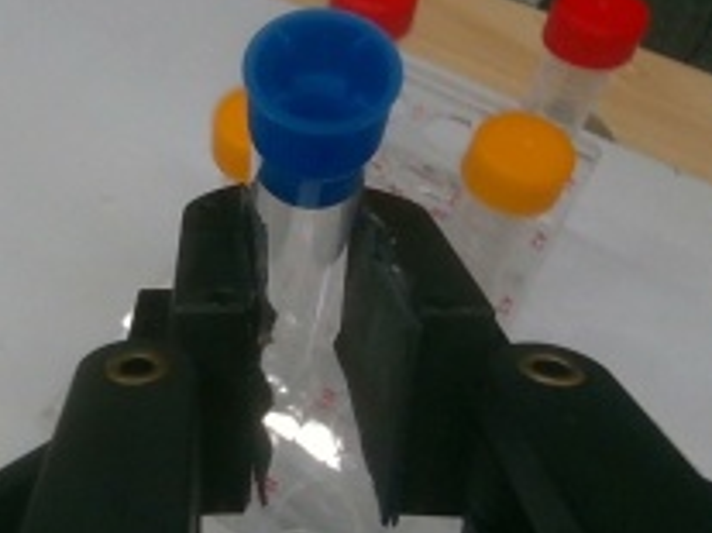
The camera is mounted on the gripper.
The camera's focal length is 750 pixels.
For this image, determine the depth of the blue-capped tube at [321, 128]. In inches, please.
2.5 inches
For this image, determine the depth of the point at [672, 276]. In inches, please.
12.1 inches
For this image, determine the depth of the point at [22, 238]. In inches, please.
10.5 inches
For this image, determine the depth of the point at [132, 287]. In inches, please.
10.4 inches
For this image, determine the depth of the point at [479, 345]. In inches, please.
3.1 inches
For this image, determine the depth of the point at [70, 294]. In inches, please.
10.1 inches
